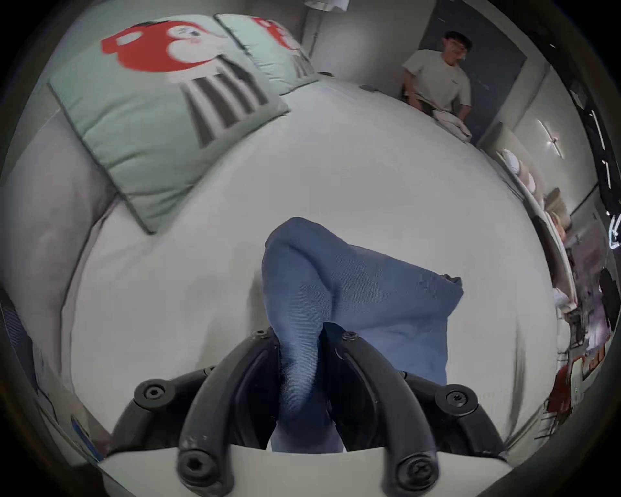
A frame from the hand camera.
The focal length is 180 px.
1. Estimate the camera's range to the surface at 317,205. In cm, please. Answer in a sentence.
The estimated depth of the surface at 317,205 from the camera is 23.5 cm.
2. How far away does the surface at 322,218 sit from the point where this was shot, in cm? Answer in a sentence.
The range from the camera to the surface at 322,218 is 22.7 cm.
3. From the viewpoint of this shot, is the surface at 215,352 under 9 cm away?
No.
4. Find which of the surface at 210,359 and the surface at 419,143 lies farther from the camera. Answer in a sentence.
In this photo, of the surface at 210,359 and the surface at 419,143, the more distant one is the surface at 419,143.
